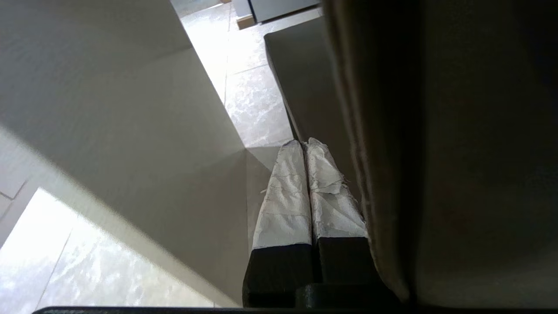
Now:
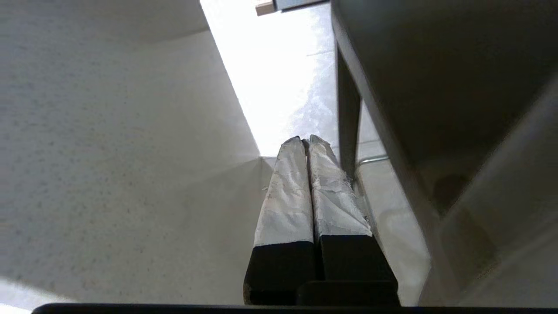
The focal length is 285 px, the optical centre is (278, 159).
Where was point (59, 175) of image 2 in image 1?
[17, 120]
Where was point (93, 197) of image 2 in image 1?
[49, 140]
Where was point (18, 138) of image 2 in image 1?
out of view
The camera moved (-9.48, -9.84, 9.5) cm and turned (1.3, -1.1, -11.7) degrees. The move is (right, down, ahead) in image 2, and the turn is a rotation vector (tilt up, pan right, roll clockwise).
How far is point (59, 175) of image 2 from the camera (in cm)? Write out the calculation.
Same point in image 1: (17, 120)
Lens distortion: small
Without the rotation = (17, 120) rotated by (-1.3, 1.1, 11.7) degrees = (40, 77)
Parallax in y = 77 − 175 = -98 px
Pixels from centre = 77 − 159 = -82 px
Depth = (focal length × move down − pixels from centre × move ahead) / parallax = (285 × (-9.84) − (-82) × 9.5) / (-98) = (-2804.4 − (-779)) / (-98) = -2025.4 / (-98) = 20.7 cm
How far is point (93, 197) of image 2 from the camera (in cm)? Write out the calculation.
Same point in image 1: (49, 140)
Lens distortion: small
Without the rotation = (49, 140) rotated by (-1.3, 1.1, 11.7) degrees = (66, 102)
Parallax in y = 102 − 197 = -95 px
Pixels from centre = 102 − 159 = -57 px
Depth = (focal length × move down − pixels from centre × move ahead) / parallax = (285 × (-9.84) − (-57) × 9.5) / (-95) = (-2804.4 − (-541.5)) / (-95) = -2262.9 / (-95) = 23.8 cm
